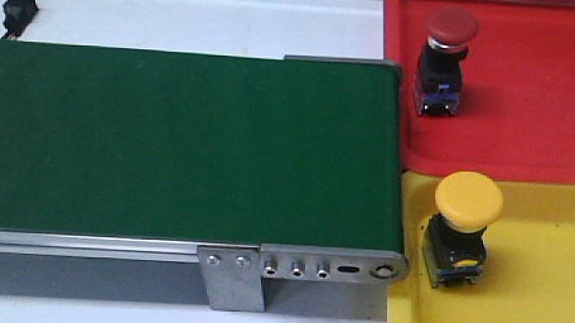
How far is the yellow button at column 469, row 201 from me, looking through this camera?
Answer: 34.1 cm
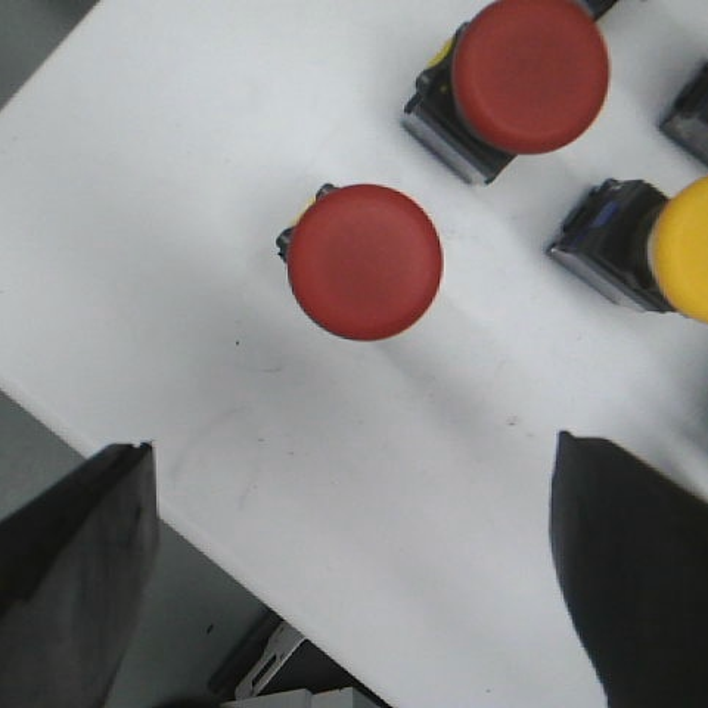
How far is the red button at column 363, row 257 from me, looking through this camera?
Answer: 17.4 cm
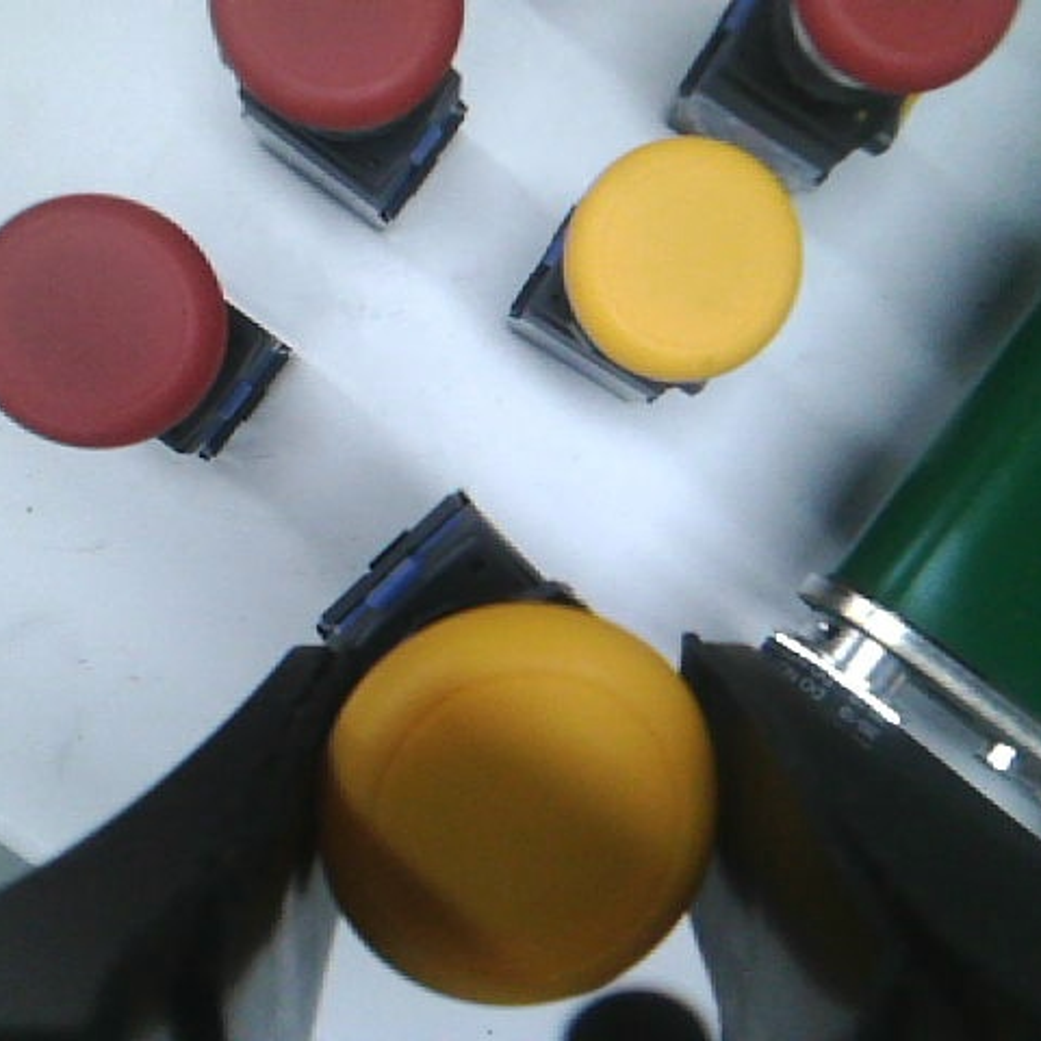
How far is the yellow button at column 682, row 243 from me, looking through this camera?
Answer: 16.7 cm
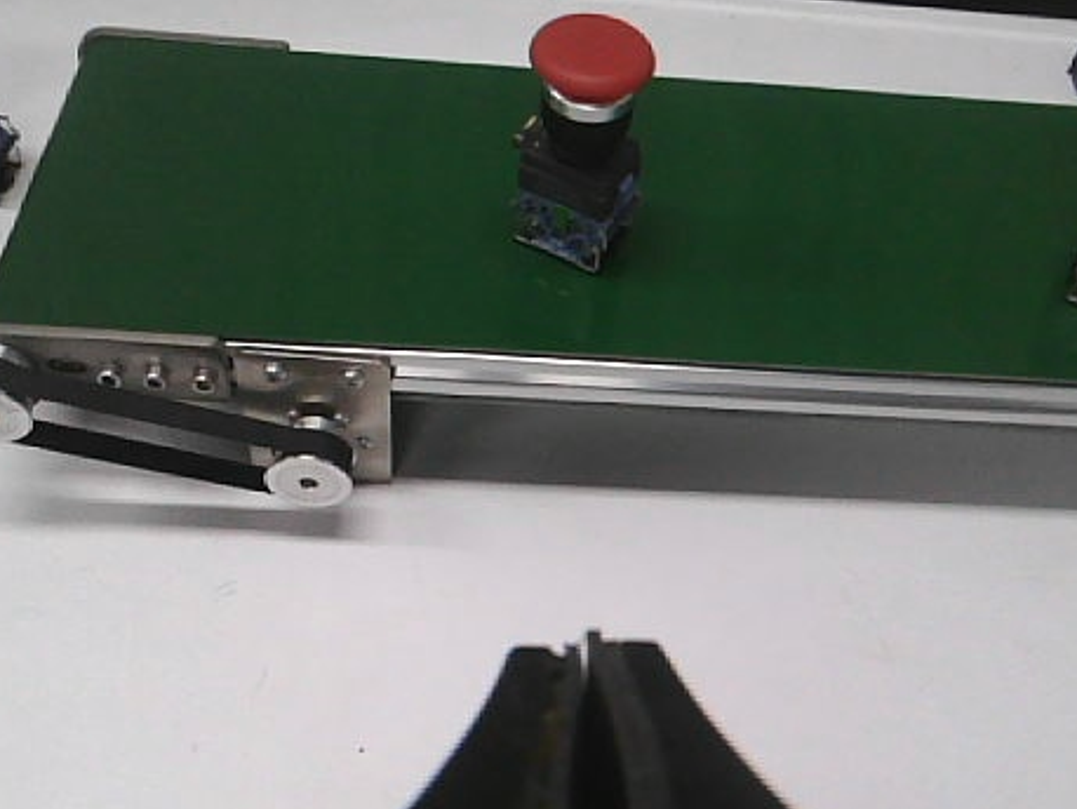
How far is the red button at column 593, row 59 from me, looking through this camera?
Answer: 34.3 cm
